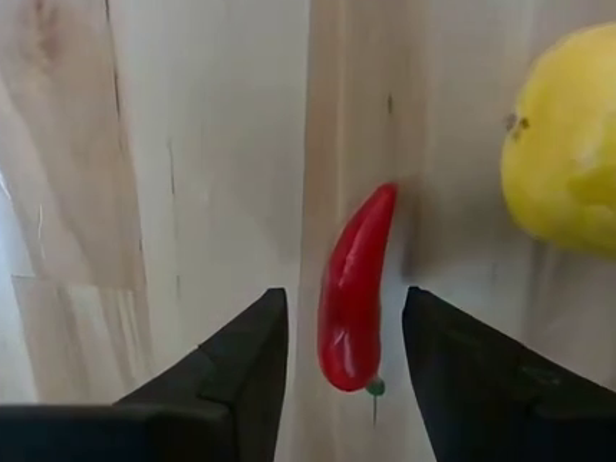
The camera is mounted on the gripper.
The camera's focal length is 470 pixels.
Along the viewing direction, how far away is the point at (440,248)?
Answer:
0.115 metres
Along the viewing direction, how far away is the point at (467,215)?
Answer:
0.111 metres
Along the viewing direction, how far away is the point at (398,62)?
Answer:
0.100 metres
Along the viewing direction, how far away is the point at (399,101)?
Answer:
0.103 metres
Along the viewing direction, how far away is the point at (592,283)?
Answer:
0.113 metres
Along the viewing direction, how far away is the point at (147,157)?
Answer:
0.116 metres
